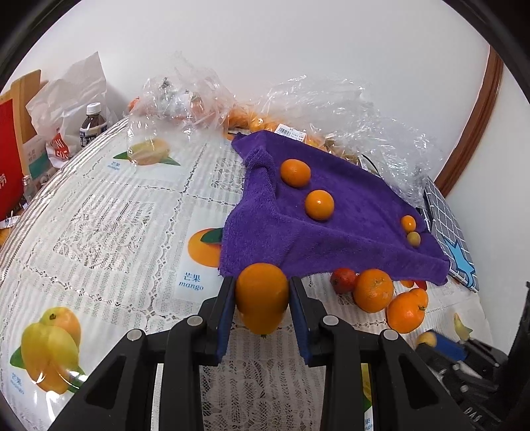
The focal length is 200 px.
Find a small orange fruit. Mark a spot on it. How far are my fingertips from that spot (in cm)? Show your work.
Where the fingertips would meet: at (261, 283), depth ~ 13.1 cm
Small orange fruit: at (319, 202), depth ~ 21.1 cm
Forward = object depth - fingertip depth = 21.1 - 13.1 = 8.0 cm
Right of the fingertips ~ 6.1 cm
Down from the fingertips ~ -6.4 cm
Straight-line distance = sqrt(forward**2 + right**2 + down**2) = sqrt(8.0**2 + 6.1**2 + (-6.4)**2) = 11.9 cm
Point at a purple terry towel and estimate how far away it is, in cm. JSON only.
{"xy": [269, 226], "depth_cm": 15.2}
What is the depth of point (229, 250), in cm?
15.2
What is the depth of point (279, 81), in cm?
37.4
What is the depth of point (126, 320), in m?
0.097
